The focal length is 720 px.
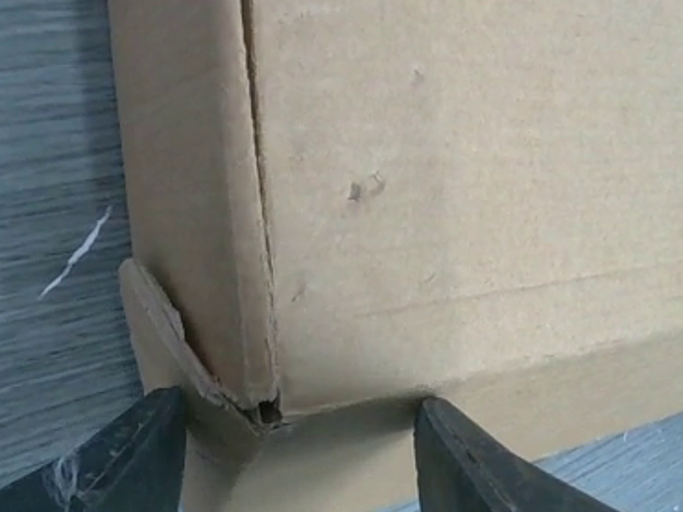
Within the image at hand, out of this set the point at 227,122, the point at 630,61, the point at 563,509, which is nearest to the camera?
the point at 563,509

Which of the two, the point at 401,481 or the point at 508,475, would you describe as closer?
the point at 508,475

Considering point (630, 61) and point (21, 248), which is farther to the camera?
point (630, 61)

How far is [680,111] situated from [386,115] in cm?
9.2

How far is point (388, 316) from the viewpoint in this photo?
0.138 metres

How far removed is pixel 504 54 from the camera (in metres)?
0.157

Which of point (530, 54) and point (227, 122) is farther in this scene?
point (530, 54)

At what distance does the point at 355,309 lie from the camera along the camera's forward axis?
0.134 meters

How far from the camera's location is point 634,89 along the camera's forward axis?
0.179 metres

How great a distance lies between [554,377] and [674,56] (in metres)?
0.086

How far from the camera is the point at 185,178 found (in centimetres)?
13.7

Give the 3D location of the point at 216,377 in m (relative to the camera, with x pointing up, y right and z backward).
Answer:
(-0.023, -0.023, -0.131)

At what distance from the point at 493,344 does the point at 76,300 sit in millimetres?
93

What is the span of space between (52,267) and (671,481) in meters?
0.257

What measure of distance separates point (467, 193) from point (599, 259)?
1.69 inches

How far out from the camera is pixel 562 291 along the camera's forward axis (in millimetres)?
165

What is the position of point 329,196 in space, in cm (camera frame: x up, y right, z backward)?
(1.0, -0.2, -13.2)

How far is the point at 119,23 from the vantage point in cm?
15.9

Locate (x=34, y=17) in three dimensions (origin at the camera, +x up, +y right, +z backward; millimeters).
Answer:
(51, -66, -156)

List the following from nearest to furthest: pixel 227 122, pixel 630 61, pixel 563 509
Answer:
pixel 563 509 < pixel 227 122 < pixel 630 61

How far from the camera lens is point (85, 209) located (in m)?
0.162

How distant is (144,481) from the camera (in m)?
0.107

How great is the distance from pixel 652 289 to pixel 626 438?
11.7 centimetres
